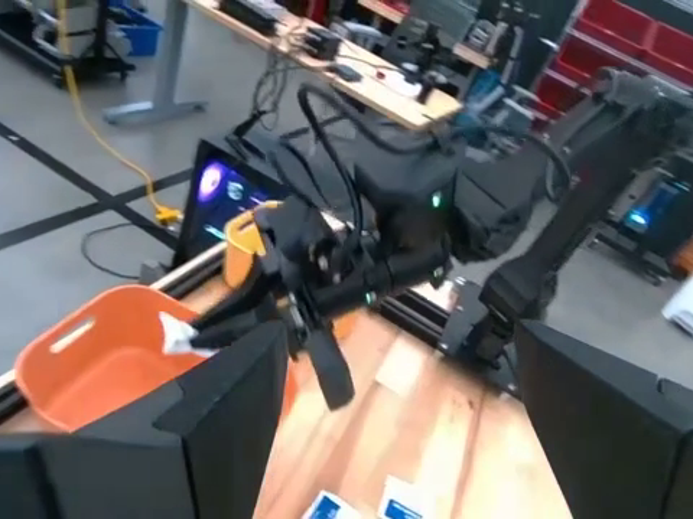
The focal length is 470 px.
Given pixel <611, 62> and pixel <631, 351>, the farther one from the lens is pixel <611, 62>.
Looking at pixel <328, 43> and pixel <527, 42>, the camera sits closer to pixel <328, 43>.
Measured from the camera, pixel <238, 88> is 3.48 m away.
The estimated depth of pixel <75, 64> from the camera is 2.52 m.
